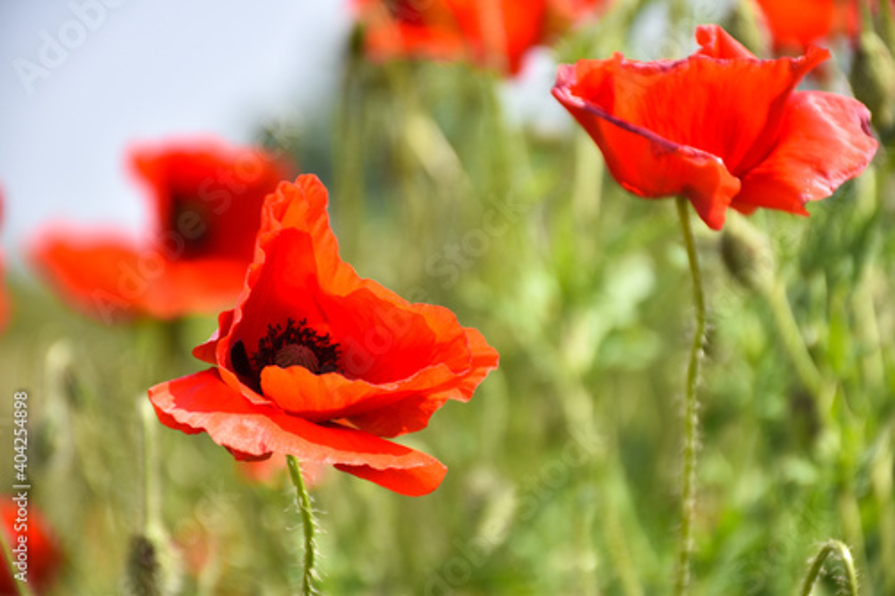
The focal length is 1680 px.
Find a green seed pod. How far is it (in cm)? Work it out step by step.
Pixel: (747, 255)
Opposite edges: (729, 221), (763, 287)
Size in the image = sqrt((763 - 729)^2 + (287 - 221)^2) = 74 px
Actual size: about 2.0 cm
Distance = focal length * actual size / size in the image = 1680 * 2.0 / 74 = 45.4 cm
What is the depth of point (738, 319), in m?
0.526
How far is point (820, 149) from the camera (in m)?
0.354
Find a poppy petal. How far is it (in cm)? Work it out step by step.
Pixel: (289, 434)
Opposite edges: (149, 391), (439, 480)
Size in the image = sqrt((439 - 149)^2 + (480 - 391)^2) = 303 px
Actual size: about 5.7 cm
Distance = focal length * actual size / size in the image = 1680 * 5.7 / 303 = 31.6 cm
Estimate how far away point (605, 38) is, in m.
0.595
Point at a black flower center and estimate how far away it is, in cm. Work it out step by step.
Pixel: (296, 349)
Opposite edges: (258, 344), (340, 353)
Size in the image = sqrt((340 - 258)^2 + (353 - 344)^2) = 82 px
Actual size: about 1.8 cm
Distance = focal length * actual size / size in the image = 1680 * 1.8 / 82 = 36.9 cm
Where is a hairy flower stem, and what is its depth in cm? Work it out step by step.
Pixel: (306, 525)
Opposite edges: (294, 457), (312, 593)
Size in the image = sqrt((312 - 294)^2 + (593 - 457)^2) = 137 px
Actual size: about 2.6 cm
Distance = focal length * actual size / size in the image = 1680 * 2.6 / 137 = 31.9 cm
